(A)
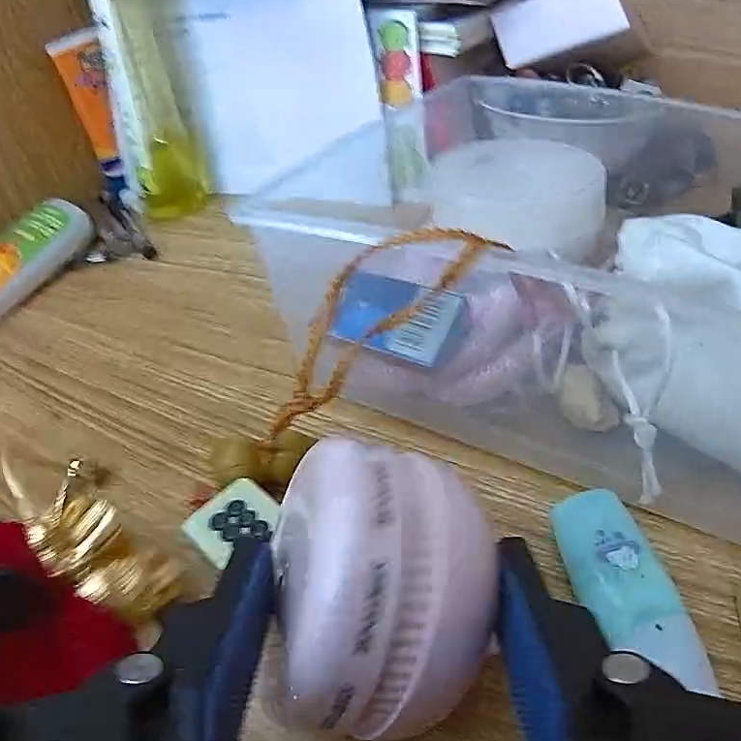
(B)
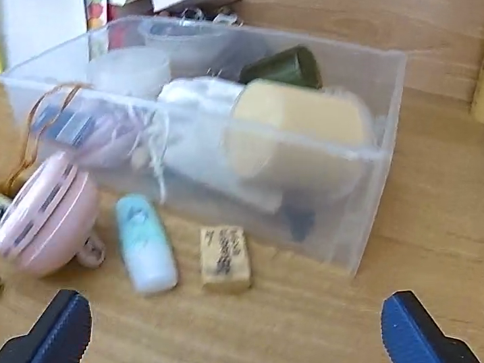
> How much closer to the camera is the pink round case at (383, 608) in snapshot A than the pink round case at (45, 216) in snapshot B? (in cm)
8.0 centimetres
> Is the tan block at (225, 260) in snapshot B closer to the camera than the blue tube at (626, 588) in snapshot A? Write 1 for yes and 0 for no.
0
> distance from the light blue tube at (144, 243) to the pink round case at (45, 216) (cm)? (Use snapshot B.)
5.7 centimetres
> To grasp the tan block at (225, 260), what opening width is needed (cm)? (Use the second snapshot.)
2.6 centimetres
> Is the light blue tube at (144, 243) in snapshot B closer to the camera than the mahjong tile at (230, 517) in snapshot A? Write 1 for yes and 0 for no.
0
